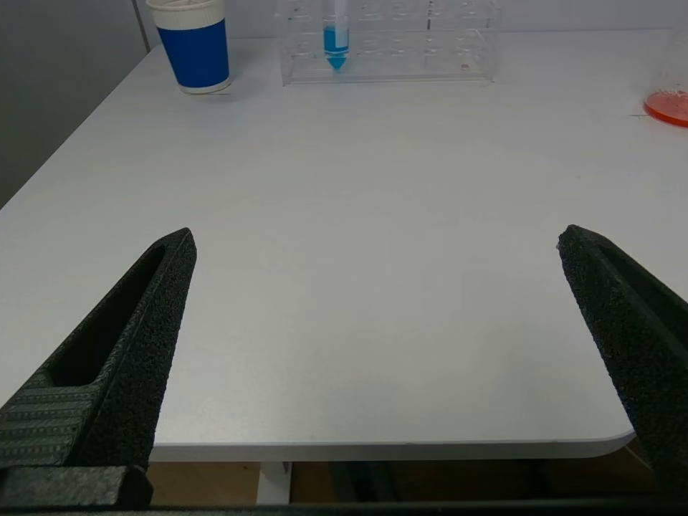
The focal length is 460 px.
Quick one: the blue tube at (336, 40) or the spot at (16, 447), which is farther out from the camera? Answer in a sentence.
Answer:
Comparing the blue tube at (336, 40) and the spot at (16, 447), the more distant object is the blue tube at (336, 40).
